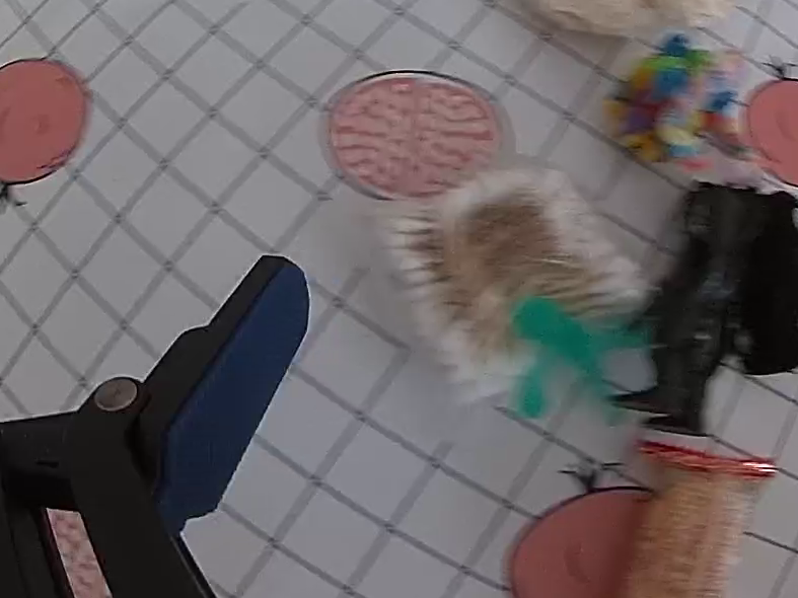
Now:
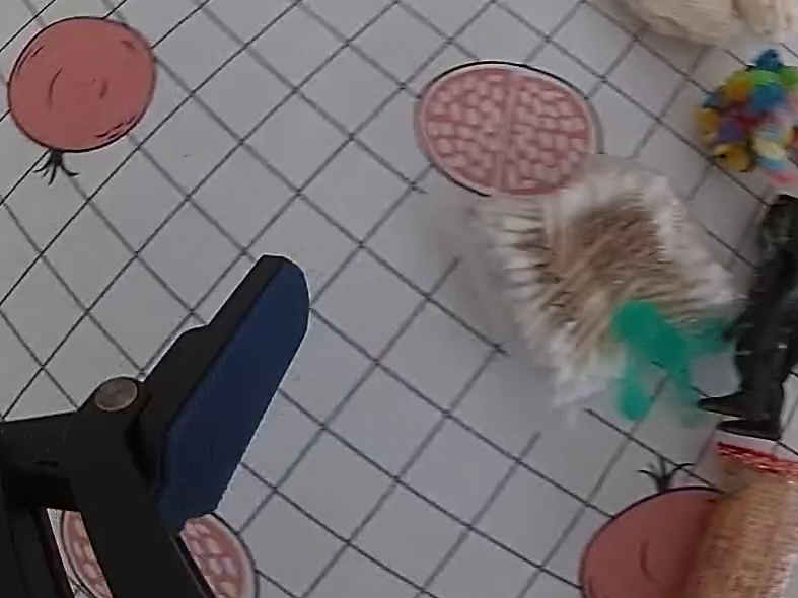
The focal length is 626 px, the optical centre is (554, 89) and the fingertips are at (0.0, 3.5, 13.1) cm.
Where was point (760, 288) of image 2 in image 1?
[671, 278]
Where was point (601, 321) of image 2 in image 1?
[499, 318]
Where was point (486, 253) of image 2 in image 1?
[383, 256]
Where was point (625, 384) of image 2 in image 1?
[527, 382]
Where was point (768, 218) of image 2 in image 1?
[687, 207]
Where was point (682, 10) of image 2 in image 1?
[583, 3]
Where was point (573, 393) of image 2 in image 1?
[475, 392]
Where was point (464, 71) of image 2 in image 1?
[371, 82]
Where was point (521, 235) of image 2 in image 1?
[413, 236]
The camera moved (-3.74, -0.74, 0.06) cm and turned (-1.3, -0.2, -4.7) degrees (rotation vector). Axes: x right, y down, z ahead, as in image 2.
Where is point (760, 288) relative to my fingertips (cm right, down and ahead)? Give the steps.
In image 1: (671, 278)
Lens distortion: too large to triangulate
Estimated depth: about 21.0 cm
Right of the camera: about 7.5 cm
Down from the camera: about 7.2 cm
Offset = (right, down, depth) - fingertips = (7.5, 7.2, 21.0) - (0.0, 3.5, 13.1) = (7.5, 3.7, 7.9) cm
Is that point where the fingertips would close? no
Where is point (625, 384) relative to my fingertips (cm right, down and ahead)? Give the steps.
In image 1: (527, 382)
Lens distortion: too large to triangulate
Estimated depth: about 18.0 cm
Right of the camera: about 2.2 cm
Down from the camera: about 9.3 cm
Offset = (right, down, depth) - fingertips = (2.2, 9.3, 18.0) - (0.0, 3.5, 13.1) = (2.2, 5.8, 4.9) cm
Is that point where the fingertips would close? no
